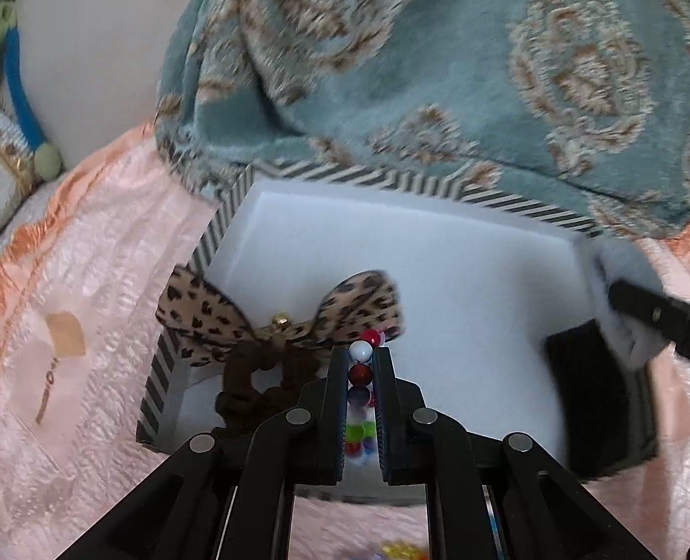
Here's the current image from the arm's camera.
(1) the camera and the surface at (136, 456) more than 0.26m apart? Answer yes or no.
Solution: No
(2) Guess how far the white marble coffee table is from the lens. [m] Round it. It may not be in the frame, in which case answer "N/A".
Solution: N/A
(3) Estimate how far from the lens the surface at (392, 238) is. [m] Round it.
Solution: 0.24m
